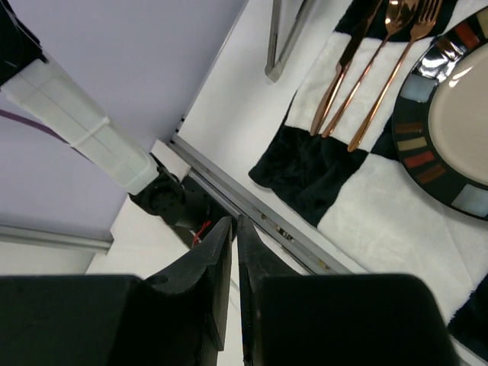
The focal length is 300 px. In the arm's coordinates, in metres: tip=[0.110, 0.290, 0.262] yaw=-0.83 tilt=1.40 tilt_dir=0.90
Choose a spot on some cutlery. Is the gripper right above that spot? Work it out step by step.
Cutlery: pixel (424, 24)
Spot straight below the gripper: (393, 277)
Gap right in the picture ≈ 0.100 m
Gap up in the picture ≈ 0.276 m
Picture right, in the arm's axes = (cos(yaw), sin(yaw)) = (cos(-0.83), sin(-0.83)) = (0.675, -0.738)
Picture up, in the arm's axes = (-sin(yaw), cos(yaw)) = (0.738, 0.675)
Move = gap right × picture right + gap up × picture up = 0.100 × (0.675, -0.738) + 0.276 × (0.738, 0.675) = (0.271, 0.113) m
Goal = tip + move = (0.110, 0.290) + (0.271, 0.113) = (0.381, 0.403) m
Length of the move = √(0.271² + 0.113²) = 0.294 m
Lined up (within 0.02 m)? 0.294 ≥ 0.02, so no
